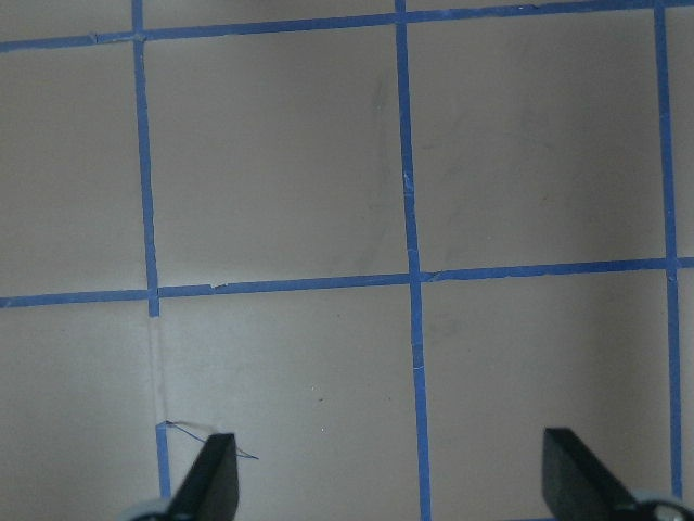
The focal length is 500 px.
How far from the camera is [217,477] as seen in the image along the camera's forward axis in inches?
4.91

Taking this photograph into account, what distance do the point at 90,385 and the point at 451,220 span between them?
0.375 m

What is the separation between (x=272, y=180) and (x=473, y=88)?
0.203 meters

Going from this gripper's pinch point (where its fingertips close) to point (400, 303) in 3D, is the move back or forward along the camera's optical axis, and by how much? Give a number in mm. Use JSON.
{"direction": "forward", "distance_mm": 312}

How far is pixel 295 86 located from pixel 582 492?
16.59 inches

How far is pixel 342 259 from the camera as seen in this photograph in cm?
47.2

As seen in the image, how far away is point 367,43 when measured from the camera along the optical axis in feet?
1.520

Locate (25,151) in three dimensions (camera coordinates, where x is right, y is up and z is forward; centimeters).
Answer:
(-30.4, 10.2, 47.1)

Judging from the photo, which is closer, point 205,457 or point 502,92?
point 205,457

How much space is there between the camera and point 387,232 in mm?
470

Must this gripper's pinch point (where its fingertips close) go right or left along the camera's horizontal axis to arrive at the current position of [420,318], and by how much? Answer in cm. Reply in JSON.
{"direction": "right", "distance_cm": 5.5}

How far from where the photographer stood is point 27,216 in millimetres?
474

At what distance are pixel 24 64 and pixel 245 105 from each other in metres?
0.211

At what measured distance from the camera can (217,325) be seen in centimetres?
47.6

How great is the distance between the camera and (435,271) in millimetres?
471

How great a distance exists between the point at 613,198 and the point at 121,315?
0.472 metres

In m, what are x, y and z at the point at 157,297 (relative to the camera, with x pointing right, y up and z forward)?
(-0.180, -0.035, 0.475)

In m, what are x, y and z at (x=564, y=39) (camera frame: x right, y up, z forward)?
(0.197, 0.202, 0.461)

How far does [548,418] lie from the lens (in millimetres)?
475

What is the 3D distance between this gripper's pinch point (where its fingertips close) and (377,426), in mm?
333

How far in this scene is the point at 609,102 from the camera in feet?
1.517

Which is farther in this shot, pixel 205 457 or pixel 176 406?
pixel 176 406

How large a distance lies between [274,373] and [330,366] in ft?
0.173

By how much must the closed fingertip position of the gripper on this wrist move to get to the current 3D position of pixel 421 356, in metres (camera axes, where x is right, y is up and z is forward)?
(0.056, -0.033, 0.314)

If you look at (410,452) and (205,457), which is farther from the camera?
(410,452)
